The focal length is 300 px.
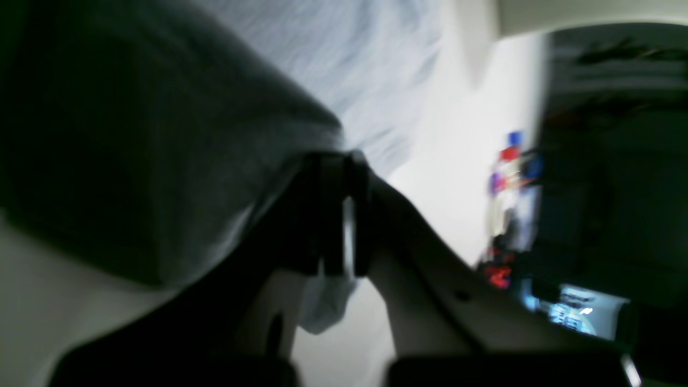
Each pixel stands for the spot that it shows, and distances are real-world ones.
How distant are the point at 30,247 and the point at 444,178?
1.477ft

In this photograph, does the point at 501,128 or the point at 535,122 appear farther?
the point at 535,122

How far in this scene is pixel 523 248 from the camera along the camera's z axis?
833mm

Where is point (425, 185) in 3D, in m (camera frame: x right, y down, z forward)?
(0.112, -0.012, 0.409)

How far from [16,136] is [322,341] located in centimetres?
25.0

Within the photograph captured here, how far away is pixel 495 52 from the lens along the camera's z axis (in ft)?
1.927

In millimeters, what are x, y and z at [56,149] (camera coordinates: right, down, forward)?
(-110, -17, 111)

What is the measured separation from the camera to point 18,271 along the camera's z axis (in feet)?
0.385

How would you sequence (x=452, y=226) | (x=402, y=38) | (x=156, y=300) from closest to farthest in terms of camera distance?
1. (x=156, y=300)
2. (x=402, y=38)
3. (x=452, y=226)

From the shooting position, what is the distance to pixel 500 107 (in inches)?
26.77

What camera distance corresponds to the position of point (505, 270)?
73.4 cm

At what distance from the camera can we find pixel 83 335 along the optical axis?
0.128m

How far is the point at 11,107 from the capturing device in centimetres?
10.0

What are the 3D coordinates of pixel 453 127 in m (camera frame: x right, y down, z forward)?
(0.171, -0.105, 0.462)

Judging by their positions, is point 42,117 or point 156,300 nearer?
point 42,117

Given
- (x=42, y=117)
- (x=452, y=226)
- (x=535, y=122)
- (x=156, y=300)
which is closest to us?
(x=42, y=117)

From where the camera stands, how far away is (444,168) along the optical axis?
458 mm

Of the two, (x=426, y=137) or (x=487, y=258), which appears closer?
(x=426, y=137)

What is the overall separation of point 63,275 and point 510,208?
2.928ft

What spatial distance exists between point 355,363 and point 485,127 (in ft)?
1.675

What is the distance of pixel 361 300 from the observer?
0.318m

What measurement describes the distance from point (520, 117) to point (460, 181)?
0.548 metres
